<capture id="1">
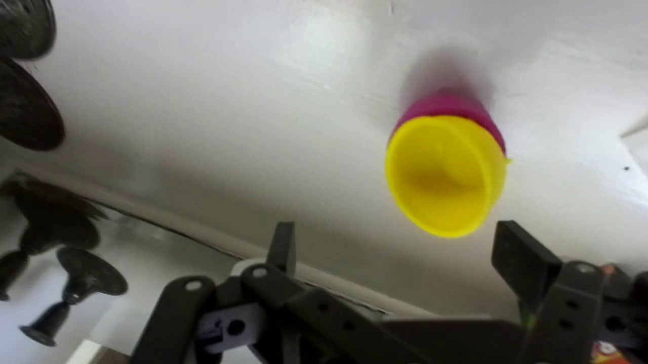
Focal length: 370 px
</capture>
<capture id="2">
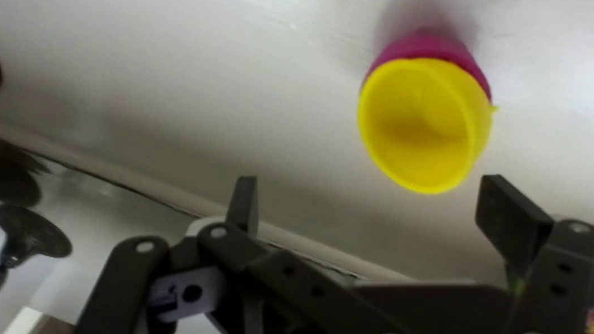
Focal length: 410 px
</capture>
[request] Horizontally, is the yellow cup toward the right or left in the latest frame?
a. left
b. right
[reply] b.
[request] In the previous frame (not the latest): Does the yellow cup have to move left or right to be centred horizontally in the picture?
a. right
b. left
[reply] b.
